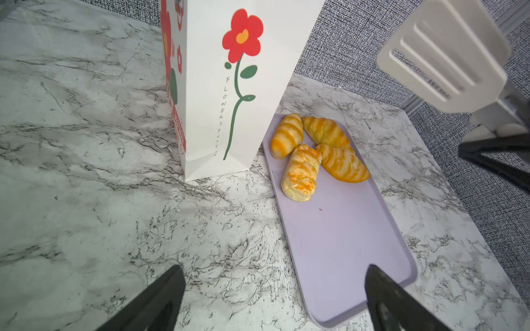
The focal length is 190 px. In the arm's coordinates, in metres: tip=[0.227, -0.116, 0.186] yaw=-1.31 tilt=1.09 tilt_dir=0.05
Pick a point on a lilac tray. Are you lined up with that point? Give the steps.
Lilac tray: at (343, 235)
Spot straight below the gripper: (216, 291)
Error right in the picture ≈ 0.219 m
Error up in the picture ≈ 0.085 m
Picture right, in the arm's axes = (cos(yaw), sin(yaw)) = (cos(-1.31), sin(-1.31)) = (0.258, -0.966)
Picture up, in the arm's axes = (-sin(yaw), cos(yaw)) = (0.966, 0.258)
Move = error right × picture right + error up × picture up = 0.219 × (0.258, -0.966) + 0.085 × (0.966, 0.258) = (0.139, -0.190) m
Target = tip + move = (0.227, -0.116) + (0.139, -0.190) = (0.366, -0.306) m
Distance to move = √(0.139² + (-0.190)²) = 0.235 m
Lined up (within 0.02 m)? 0.235 ≥ 0.02, so no
